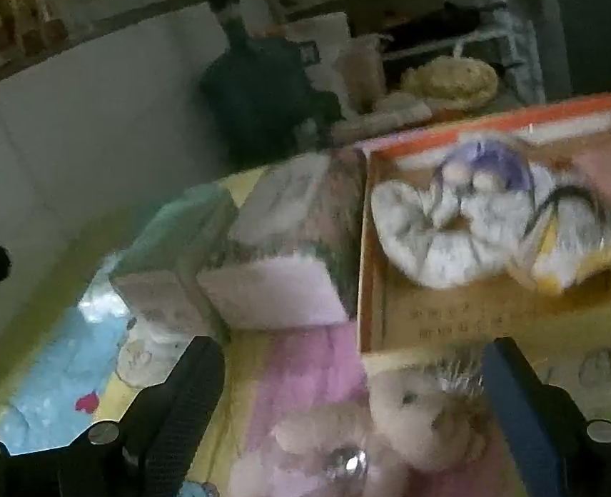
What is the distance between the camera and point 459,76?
113.0cm

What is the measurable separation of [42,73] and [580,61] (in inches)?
75.16

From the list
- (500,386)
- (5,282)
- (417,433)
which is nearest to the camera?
(500,386)

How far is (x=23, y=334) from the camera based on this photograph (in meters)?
0.41

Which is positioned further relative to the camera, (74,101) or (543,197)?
(74,101)

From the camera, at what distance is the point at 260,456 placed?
0.17 m

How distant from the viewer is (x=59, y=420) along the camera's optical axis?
27.5cm

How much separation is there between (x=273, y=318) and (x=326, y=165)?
0.380ft

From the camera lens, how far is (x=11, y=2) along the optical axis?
475mm

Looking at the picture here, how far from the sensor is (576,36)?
4.678 feet

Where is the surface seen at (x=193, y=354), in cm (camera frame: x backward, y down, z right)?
(-10.9, 2.7, -2.9)

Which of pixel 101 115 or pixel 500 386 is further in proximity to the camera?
pixel 101 115

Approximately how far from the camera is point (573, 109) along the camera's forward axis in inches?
12.18

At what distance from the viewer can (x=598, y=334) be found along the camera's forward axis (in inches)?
6.29

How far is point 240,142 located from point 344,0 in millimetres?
1239

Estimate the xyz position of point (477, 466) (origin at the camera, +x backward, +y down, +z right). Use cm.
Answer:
(-15.5, 9.1, 6.8)

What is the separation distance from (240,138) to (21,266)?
699mm

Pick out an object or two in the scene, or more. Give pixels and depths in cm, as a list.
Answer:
- white patterned cloth (437,238): 25.7 cm
- shallow cardboard box (437,317): 22.7 cm
- beige plush bear (358,460): 15.4 cm
- purple-haired doll (484,170): 24.7 cm
